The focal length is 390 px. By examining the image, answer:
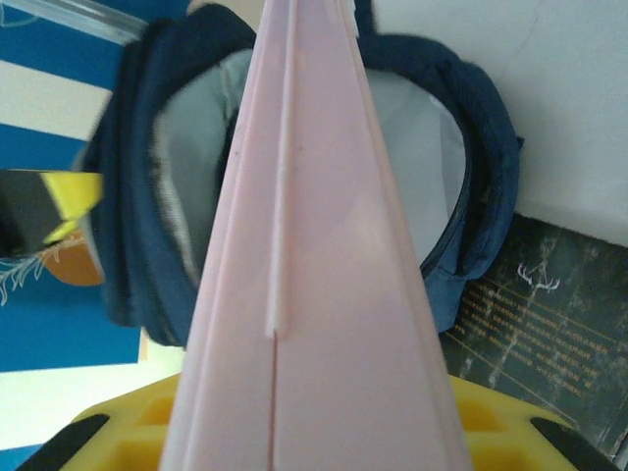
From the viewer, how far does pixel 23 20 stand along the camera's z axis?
669mm

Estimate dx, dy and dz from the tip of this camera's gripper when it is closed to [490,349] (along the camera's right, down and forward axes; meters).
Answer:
(0.125, 0.048, 0.176)

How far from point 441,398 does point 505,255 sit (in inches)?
9.54

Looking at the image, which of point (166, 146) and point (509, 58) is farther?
point (509, 58)

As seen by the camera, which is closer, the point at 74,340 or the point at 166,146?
the point at 166,146

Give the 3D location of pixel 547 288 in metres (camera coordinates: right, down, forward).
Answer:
(0.150, 0.035, 0.243)

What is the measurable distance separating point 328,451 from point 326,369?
0.011 metres

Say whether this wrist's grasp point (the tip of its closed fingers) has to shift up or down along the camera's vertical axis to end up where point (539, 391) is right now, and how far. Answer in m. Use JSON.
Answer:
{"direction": "down", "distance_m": 0.065}

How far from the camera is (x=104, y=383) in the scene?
27.71 inches

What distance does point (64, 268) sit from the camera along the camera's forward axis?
2.230ft

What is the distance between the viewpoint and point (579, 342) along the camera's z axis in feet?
0.740

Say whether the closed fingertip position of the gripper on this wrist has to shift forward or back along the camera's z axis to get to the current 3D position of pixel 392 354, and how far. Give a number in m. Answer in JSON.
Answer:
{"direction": "back", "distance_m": 0.035}

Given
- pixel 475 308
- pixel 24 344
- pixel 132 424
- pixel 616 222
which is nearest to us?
pixel 132 424

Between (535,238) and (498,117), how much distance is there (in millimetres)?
84

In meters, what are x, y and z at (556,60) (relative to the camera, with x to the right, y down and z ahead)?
(0.173, -0.122, 0.268)

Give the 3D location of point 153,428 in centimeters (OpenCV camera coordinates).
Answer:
(-2.5, 3.1, 6.1)

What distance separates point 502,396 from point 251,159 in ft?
0.230

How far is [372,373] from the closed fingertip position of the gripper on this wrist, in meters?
0.040

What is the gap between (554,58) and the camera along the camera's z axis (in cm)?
27.0

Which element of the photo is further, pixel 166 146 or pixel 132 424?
pixel 166 146

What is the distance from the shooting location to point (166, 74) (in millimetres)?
237

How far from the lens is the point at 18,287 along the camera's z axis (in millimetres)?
641

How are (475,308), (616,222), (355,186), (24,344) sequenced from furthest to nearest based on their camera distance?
(24,344)
(475,308)
(616,222)
(355,186)

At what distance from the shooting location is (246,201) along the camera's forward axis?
0.080m

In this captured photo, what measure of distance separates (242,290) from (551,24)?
32.1 centimetres

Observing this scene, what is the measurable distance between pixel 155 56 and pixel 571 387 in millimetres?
326

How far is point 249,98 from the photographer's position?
0.105 metres
